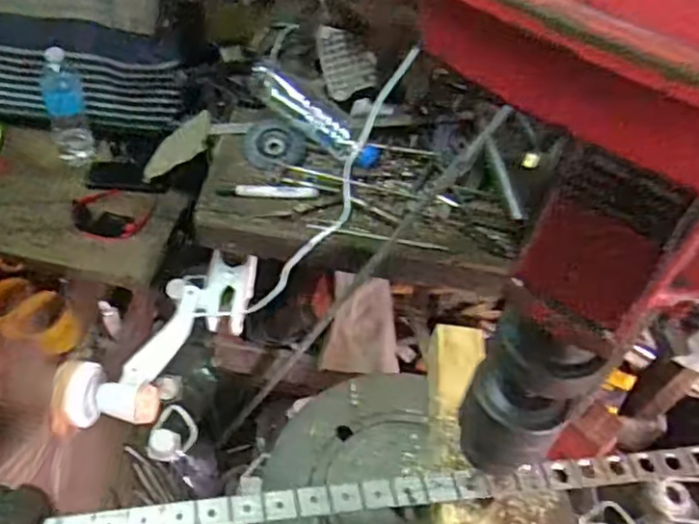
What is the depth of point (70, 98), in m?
1.308
